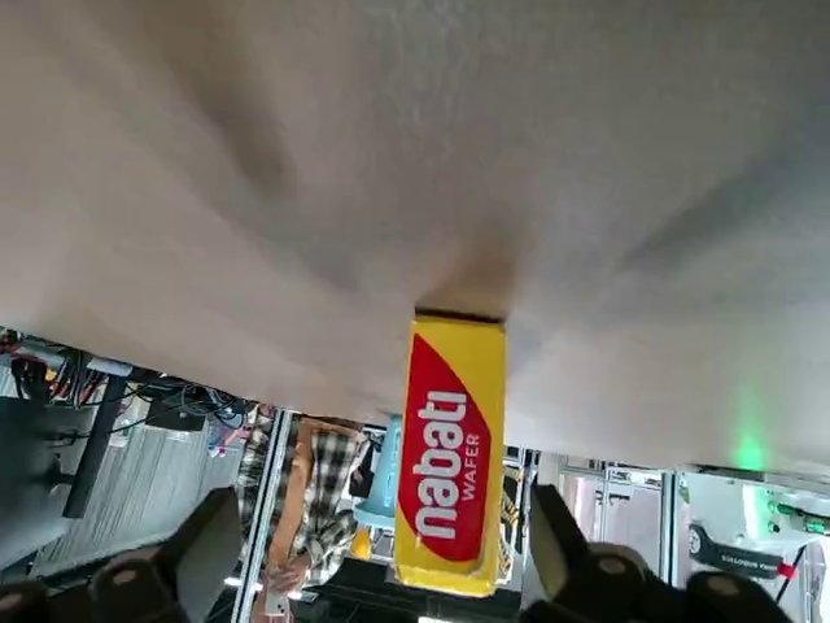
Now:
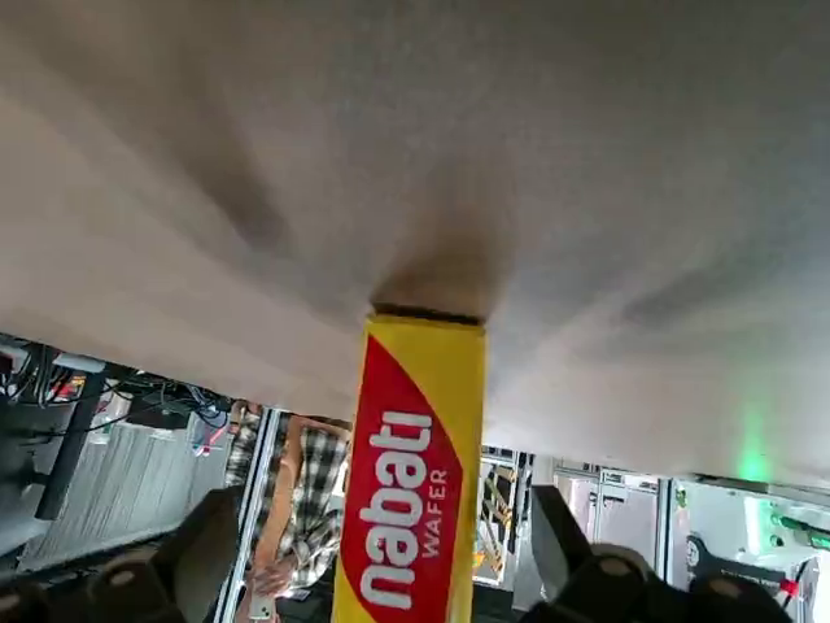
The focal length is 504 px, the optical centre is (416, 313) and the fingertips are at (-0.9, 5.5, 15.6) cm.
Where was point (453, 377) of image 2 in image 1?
[482, 363]
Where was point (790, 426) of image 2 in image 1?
[785, 408]
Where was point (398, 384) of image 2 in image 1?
[439, 370]
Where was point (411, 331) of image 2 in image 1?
[447, 328]
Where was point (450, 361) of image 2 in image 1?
[479, 351]
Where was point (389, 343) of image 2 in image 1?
[430, 338]
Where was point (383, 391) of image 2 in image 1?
[427, 375]
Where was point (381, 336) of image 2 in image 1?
[424, 333]
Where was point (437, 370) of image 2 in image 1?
[469, 358]
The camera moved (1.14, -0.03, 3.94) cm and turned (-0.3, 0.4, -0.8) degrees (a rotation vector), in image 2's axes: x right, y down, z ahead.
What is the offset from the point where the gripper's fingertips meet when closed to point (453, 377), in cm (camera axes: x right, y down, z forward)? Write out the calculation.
In image 1: (482, 363)
Lens distortion: small
With the camera's turn undone = (482, 363) rotated by (0.3, -0.4, 0.8) degrees = (478, 361)
Disparity in x = 478 - 453 = 25 px
Pixels from centre = 478 - 416 = 62 px
Depth = (focal length * move right - pixels from centre * move ahead) / disparity = (504 * 1.14 - 62 * 3.94) / 25 = (574.56 - 244.28) / 25 = 330.28 / 25 = 13.2 cm
Right of the camera = (x - centre x) * depth / focal length = (453 - 416) * 13.2 / 504 = 1.0 cm
Down from the camera = (y - centre y) * depth / focal length = (377 - 313) * 13.2 / 504 = 1.7 cm
Offset = (right, down, depth) - fingertips = (1.0, 1.7, 13.2) - (-0.9, 5.5, 15.6) = (1.9, -3.8, -2.4) cm
Between the fingers? no
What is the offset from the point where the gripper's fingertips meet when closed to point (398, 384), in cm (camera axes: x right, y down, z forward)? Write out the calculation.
In image 1: (439, 370)
Lens distortion: small
With the camera's turn undone = (439, 370) rotated by (0.3, -0.4, 0.8) degrees = (435, 368)
Disparity in x = 435 - 398 = 37 px
Pixels from centre = 435 - 416 = 19 px
Depth = (focal length * move right - pixels from centre * move ahead) / disparity = (504 * 1.14 - 19 * 3.94) / 37 = (574.56 - 74.86) / 37 = 499.7 / 37 = 13.5 cm
Right of the camera = (x - centre x) * depth / focal length = (398 - 416) * 13.5 / 504 = -0.5 cm
Down from the camera = (y - centre y) * depth / focal length = (384 - 313) * 13.5 / 504 = 1.9 cm
Offset = (right, down, depth) - fingertips = (-0.5, 1.9, 13.5) - (-0.9, 5.5, 15.6) = (0.4, -3.6, -2.1) cm
Between the fingers? no
